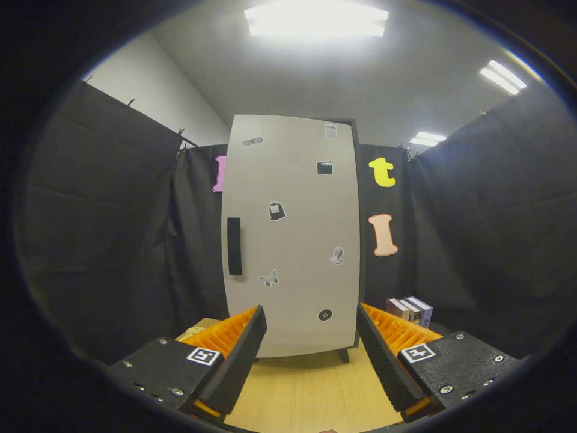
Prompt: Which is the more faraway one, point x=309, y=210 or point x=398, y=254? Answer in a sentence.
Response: When point x=309, y=210 and point x=398, y=254 are compared by camera distance, the farther is point x=398, y=254.

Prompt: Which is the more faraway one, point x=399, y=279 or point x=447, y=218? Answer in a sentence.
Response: When point x=399, y=279 and point x=447, y=218 are compared by camera distance, the farther is point x=399, y=279.

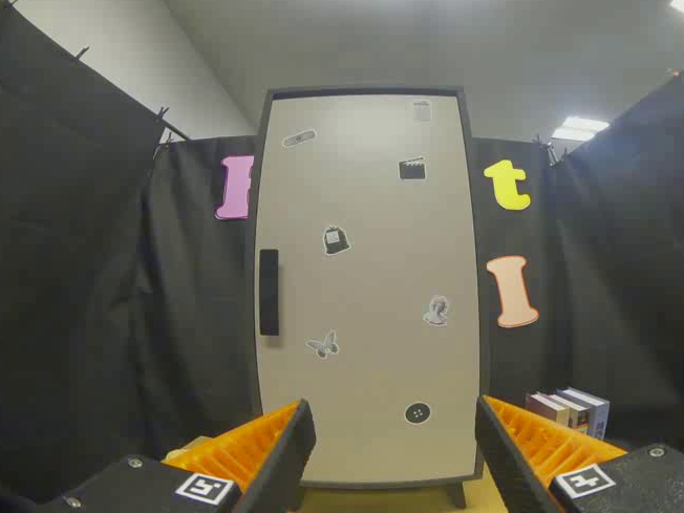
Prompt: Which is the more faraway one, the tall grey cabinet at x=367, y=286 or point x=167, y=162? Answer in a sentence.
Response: When the tall grey cabinet at x=367, y=286 and point x=167, y=162 are compared by camera distance, the farther is point x=167, y=162.

